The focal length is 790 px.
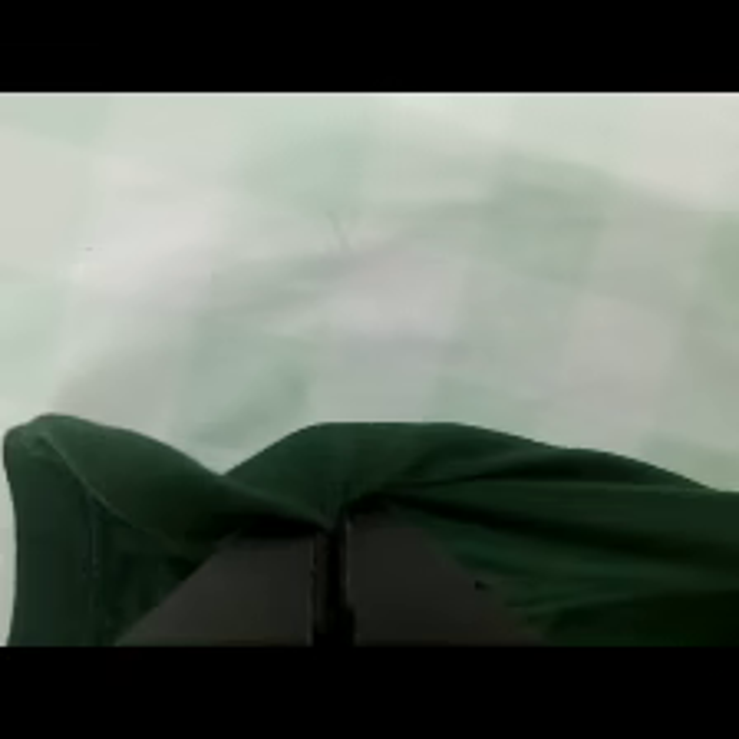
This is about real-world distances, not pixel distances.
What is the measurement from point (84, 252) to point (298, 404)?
80mm

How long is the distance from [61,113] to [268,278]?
3.05 inches

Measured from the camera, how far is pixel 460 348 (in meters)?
0.257

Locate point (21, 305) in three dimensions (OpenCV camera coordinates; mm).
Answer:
(-97, -23, 238)

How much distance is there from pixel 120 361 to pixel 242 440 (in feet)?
0.147

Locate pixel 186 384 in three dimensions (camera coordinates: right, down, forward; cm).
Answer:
(-4.9, 0.1, 24.7)

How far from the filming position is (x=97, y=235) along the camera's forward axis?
23.9 cm

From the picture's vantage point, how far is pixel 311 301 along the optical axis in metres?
0.248

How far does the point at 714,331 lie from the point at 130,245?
7.58 inches

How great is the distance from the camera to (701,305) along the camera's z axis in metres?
0.265

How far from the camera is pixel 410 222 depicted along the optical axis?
24.9 cm

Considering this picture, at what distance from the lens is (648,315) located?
263 mm

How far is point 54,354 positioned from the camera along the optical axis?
24.1 cm

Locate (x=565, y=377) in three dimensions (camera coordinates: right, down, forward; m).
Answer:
(0.073, -0.002, 0.263)

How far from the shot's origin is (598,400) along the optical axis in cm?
26.5

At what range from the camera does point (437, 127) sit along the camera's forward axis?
0.247m

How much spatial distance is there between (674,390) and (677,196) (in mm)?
64
